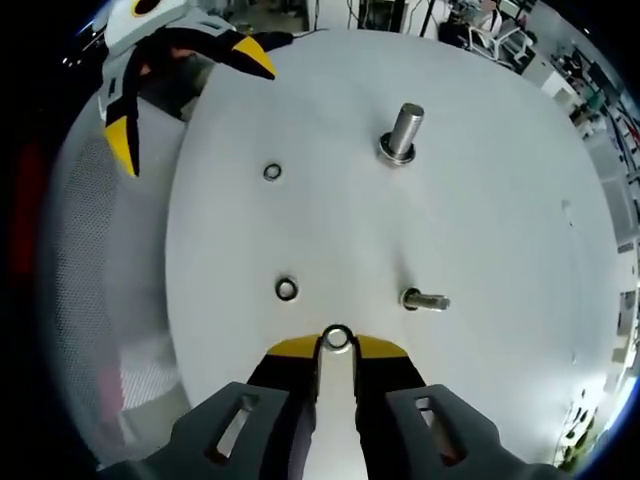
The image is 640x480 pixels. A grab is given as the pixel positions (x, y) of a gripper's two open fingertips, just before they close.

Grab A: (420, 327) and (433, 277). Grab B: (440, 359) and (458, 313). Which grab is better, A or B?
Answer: A

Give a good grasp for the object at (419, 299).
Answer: [[412, 283], [434, 316]]

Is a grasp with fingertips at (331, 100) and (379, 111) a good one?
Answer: No

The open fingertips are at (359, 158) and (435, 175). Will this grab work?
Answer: No

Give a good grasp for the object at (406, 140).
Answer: [[381, 123], [422, 150]]

